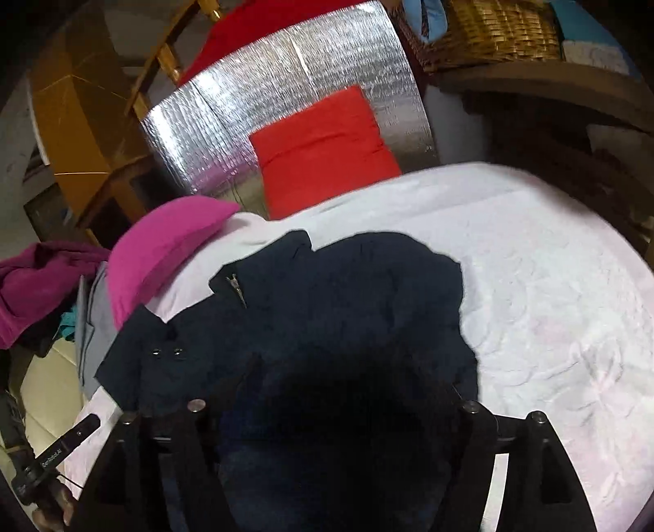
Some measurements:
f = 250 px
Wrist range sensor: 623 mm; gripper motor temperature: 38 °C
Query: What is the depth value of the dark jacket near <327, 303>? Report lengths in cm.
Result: 27.6 centimetres
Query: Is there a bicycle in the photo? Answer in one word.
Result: No
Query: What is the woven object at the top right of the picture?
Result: It is a wicker basket.
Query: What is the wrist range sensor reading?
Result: 623 mm
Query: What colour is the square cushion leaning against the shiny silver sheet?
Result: Bright red
